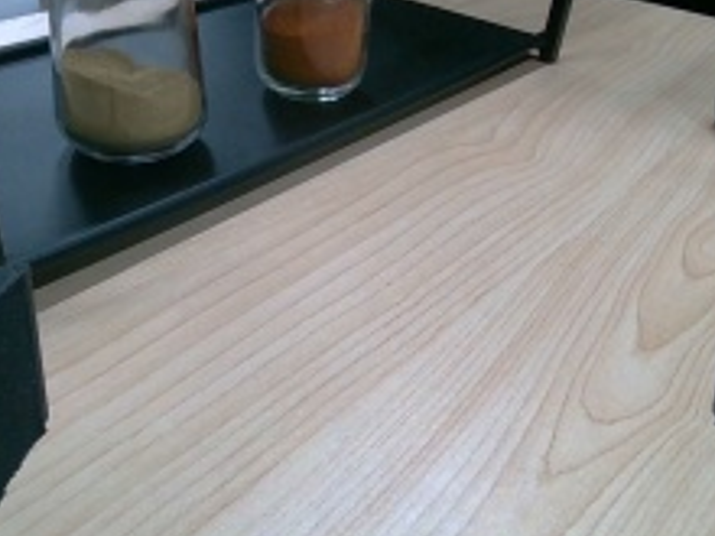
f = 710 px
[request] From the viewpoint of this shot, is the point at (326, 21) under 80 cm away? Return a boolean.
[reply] True
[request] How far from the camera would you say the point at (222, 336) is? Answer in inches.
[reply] Roughly 9.9 in.
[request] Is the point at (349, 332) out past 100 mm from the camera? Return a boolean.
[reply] True
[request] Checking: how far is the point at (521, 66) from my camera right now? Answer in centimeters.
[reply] Roughly 51.3 cm.
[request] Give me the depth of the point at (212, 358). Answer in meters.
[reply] Roughly 0.241 m.
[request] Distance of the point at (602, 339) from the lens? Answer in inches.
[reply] Roughly 10.5 in.
